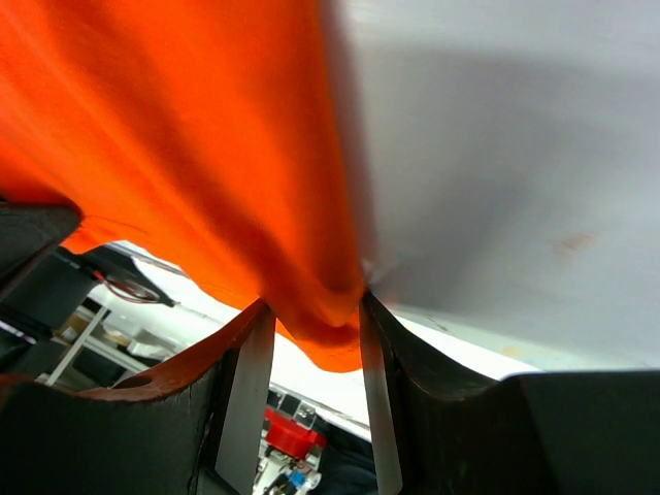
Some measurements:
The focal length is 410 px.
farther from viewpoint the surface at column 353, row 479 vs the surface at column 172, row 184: surface at column 353, row 479
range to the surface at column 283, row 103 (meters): 0.08
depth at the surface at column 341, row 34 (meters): 0.06
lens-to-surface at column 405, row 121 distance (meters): 0.07
